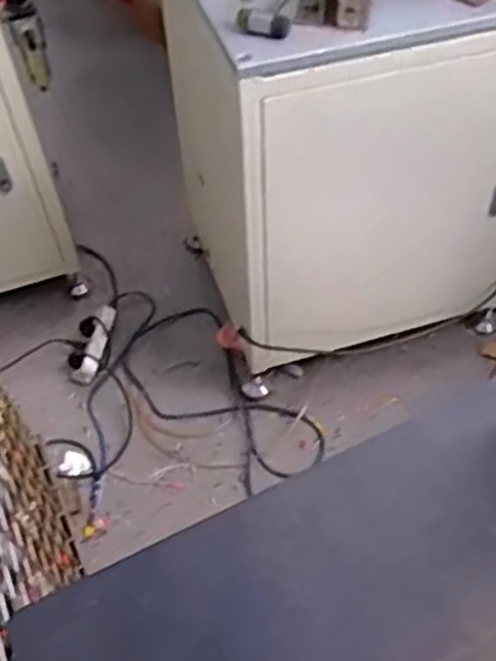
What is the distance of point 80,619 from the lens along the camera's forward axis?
50.0cm

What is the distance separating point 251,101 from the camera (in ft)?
3.29

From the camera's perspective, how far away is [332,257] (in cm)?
130.9

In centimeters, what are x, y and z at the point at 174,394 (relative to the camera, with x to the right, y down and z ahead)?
(-15.5, 13.4, 159.7)

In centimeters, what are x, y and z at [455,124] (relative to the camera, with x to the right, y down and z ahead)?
(31.9, -31.8, 115.9)

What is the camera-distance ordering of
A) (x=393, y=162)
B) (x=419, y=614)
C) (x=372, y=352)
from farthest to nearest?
(x=372, y=352) > (x=393, y=162) > (x=419, y=614)

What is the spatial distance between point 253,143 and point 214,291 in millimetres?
711

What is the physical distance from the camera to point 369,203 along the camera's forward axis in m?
1.24

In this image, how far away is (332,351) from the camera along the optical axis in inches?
59.61

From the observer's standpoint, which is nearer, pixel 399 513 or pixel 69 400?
pixel 399 513

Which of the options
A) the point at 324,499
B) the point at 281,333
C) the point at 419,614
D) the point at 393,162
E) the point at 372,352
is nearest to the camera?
the point at 419,614

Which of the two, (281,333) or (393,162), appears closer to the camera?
(393,162)

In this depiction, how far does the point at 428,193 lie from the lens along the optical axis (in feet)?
4.11

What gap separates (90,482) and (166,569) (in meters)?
0.99

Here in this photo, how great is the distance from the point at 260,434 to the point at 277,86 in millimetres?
745

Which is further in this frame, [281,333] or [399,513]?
[281,333]

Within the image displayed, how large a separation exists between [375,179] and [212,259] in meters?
0.55

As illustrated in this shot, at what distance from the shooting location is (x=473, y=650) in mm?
478

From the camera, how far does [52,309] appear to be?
1785 mm

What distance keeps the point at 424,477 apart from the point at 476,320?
1.12 meters

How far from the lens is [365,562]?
1.725ft

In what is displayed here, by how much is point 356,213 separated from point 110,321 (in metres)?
0.67

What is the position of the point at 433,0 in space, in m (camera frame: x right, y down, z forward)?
(0.264, -0.468, 1.067)
